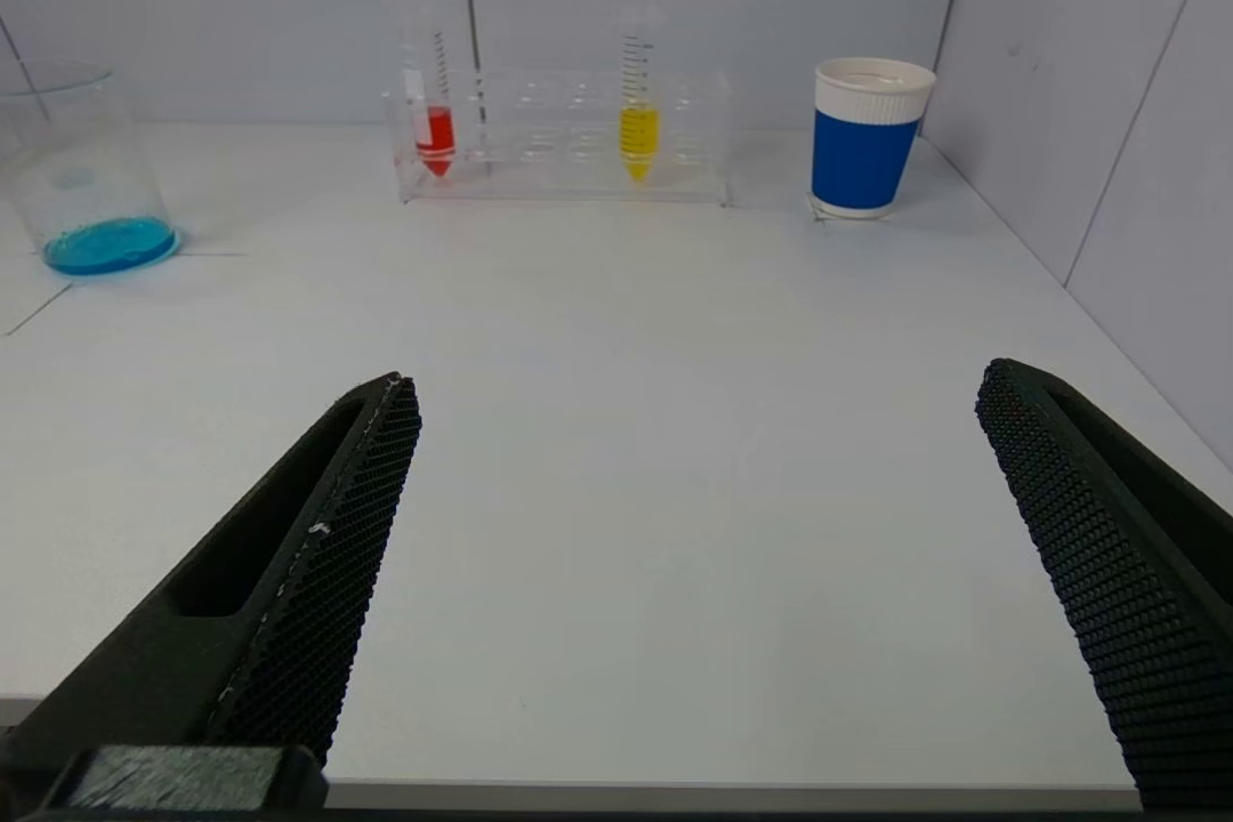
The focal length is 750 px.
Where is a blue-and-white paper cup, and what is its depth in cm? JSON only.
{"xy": [871, 98], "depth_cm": 46.3}
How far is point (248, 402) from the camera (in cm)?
35.1
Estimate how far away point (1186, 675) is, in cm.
7.6
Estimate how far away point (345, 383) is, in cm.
36.5
